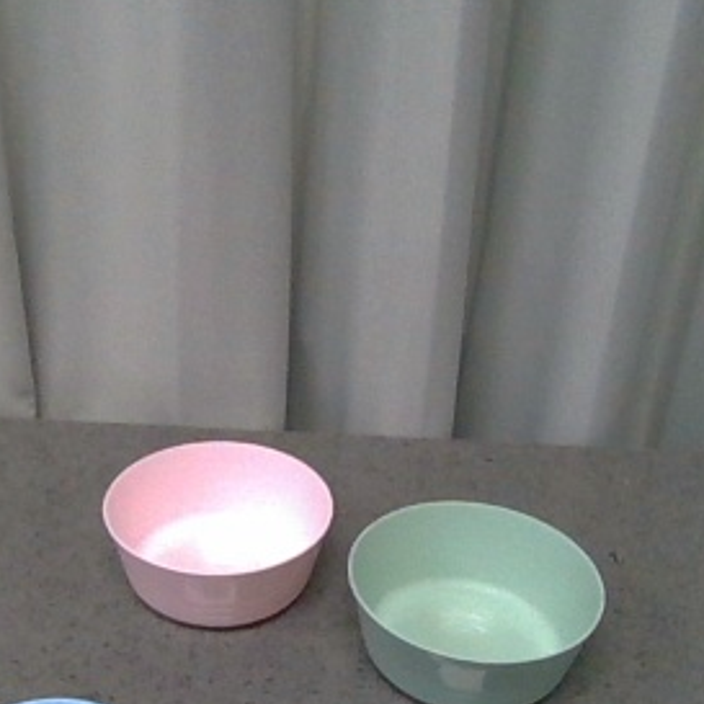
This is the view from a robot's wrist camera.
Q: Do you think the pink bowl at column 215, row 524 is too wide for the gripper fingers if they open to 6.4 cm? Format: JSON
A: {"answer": true}
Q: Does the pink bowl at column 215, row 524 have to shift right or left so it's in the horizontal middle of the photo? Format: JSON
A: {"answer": "right"}
